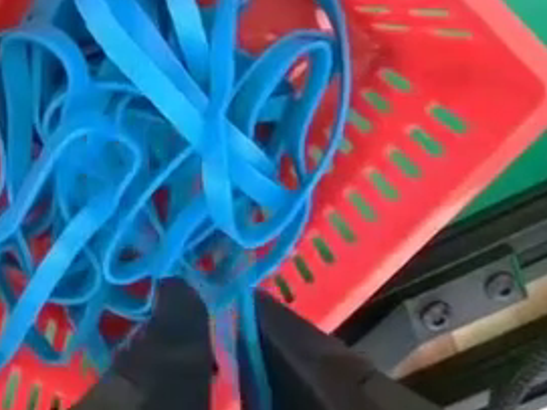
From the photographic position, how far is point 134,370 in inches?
2.85

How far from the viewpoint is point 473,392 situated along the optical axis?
235 mm

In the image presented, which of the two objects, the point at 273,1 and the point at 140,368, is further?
the point at 273,1

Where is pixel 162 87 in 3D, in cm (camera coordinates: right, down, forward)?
(-2.5, -2.6, 14.4)

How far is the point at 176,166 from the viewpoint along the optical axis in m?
0.154

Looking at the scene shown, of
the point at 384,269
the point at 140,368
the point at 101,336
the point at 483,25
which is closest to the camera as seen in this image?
the point at 140,368

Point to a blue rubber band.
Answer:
(227,338)

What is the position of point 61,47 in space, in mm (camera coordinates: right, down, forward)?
(-46, -35, 138)

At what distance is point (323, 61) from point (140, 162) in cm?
5.0

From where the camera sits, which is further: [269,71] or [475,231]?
[475,231]

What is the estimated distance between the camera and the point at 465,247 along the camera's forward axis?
0.209 meters

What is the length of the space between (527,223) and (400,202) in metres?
0.071

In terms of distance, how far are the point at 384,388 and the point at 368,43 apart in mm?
122

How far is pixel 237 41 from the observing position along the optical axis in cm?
16.9

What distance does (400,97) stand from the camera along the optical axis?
171 mm

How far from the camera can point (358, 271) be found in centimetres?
15.7

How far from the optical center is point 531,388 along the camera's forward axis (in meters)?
0.242

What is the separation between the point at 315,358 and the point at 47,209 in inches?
4.00
